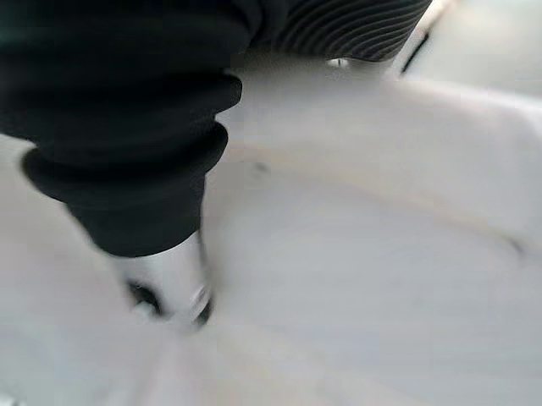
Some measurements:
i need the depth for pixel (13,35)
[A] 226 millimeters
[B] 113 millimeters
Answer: B
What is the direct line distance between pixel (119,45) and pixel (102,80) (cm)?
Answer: 1.7 centimeters
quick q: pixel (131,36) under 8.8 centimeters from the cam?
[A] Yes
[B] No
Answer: B
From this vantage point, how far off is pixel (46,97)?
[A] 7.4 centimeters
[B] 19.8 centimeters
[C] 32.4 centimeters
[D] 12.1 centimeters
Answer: D
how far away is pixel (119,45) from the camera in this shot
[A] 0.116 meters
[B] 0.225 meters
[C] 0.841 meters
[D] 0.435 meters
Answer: A
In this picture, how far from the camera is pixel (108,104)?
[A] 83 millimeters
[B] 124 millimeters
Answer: B
